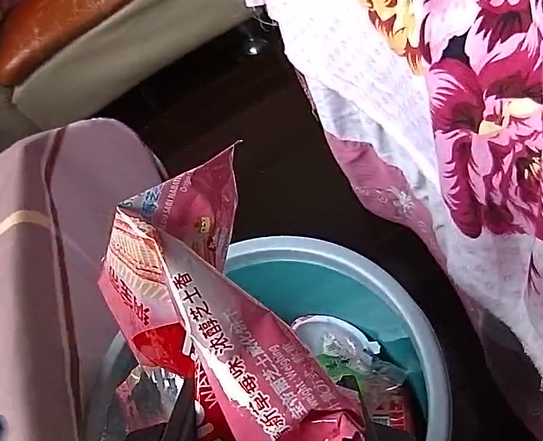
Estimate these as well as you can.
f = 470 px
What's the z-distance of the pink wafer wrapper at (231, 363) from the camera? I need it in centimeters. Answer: 9.6 cm
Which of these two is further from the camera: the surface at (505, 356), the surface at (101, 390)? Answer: The surface at (505, 356)
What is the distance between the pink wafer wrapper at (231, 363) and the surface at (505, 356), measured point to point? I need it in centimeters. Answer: 35.2 cm
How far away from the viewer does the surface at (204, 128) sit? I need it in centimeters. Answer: 117.1 cm
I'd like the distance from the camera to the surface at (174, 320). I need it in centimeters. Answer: 11.2 cm
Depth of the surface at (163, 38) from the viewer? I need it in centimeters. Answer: 105.9 cm
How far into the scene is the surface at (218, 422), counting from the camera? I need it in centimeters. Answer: 10.0 cm
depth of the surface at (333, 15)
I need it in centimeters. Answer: 33.8 cm
